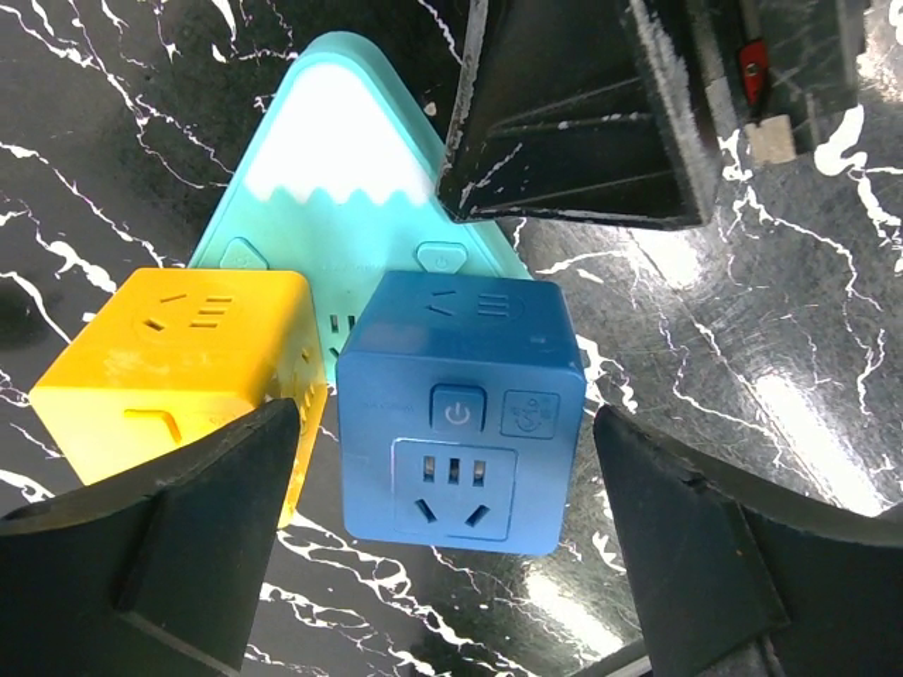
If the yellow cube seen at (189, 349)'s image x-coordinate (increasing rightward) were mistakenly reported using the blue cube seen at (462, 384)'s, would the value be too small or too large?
too large
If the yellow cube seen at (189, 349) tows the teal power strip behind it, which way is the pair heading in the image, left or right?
left
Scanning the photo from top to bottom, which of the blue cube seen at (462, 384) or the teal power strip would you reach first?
the teal power strip
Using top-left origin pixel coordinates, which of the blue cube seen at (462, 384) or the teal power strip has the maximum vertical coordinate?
the blue cube
